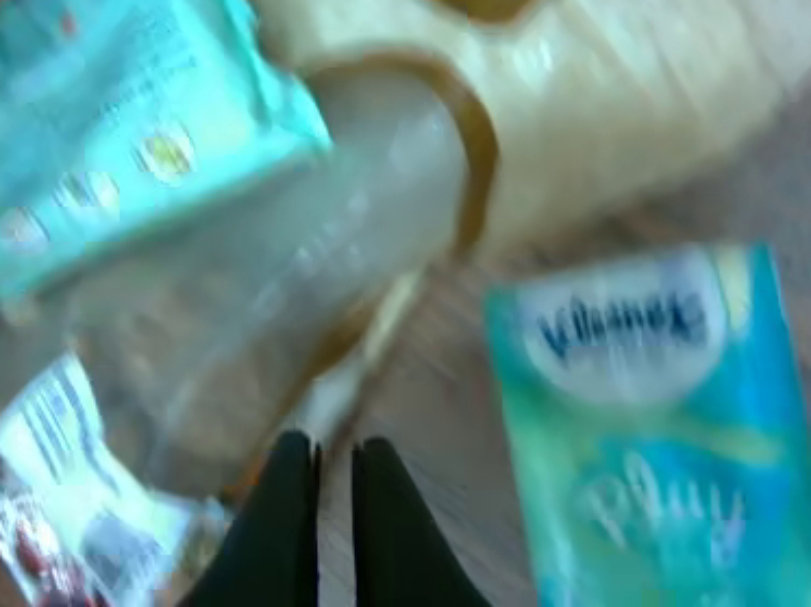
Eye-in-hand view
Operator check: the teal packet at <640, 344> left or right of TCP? Right
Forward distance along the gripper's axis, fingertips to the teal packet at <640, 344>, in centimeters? 3.0 centimetres
